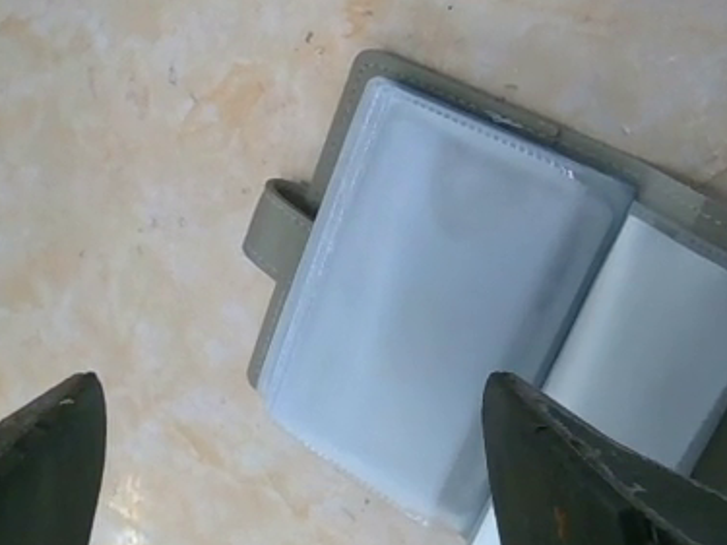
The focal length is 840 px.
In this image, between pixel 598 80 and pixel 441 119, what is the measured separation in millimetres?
36

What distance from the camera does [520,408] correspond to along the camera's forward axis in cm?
12.8

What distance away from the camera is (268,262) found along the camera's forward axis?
232 mm

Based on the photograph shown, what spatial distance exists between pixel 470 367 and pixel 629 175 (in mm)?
56

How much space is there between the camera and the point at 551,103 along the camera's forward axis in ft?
0.651

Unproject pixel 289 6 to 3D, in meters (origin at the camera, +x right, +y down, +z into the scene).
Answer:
(-0.021, -0.075, 0.237)

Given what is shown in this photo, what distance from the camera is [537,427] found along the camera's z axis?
11.9 centimetres

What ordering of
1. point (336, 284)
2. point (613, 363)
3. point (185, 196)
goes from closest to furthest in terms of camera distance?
1. point (613, 363)
2. point (336, 284)
3. point (185, 196)

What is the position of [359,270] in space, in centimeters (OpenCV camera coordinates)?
(-0.1, 0.0, 21.1)

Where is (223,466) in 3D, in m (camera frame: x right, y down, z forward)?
(-0.045, 0.062, 0.267)

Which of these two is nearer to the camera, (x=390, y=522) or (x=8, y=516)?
(x=8, y=516)

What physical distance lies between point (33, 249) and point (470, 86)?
0.186m

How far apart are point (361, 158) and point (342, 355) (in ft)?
0.167

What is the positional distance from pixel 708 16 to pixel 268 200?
0.381 ft

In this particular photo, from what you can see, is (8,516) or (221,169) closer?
(8,516)

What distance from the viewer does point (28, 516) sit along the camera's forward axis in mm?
103

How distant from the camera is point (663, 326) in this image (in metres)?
0.172

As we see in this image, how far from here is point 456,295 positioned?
199 millimetres

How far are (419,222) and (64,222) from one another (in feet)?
0.512

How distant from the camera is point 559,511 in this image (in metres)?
0.108

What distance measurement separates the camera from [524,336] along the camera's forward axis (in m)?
0.191

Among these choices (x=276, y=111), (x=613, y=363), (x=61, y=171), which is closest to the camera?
(x=613, y=363)

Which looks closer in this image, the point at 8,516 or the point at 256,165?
the point at 8,516
